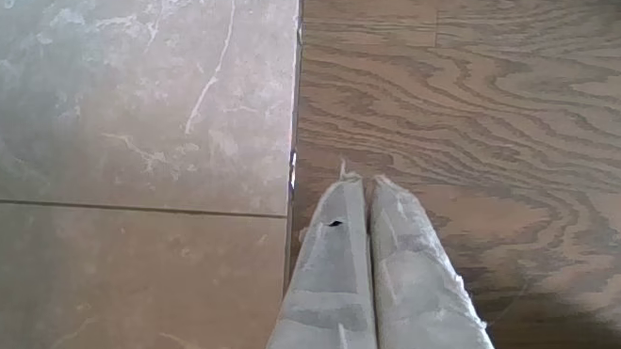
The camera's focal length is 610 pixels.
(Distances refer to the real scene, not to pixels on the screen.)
Query: What distance separates pixel <544, 245> from pixel <111, 23>?
Result: 476mm
Query: From the viewpoint of this shot, is pixel <544, 245> under 1000mm away?
Result: yes
Query: What distance separates pixel <506, 107> from pixel <111, 39>?
Result: 391mm
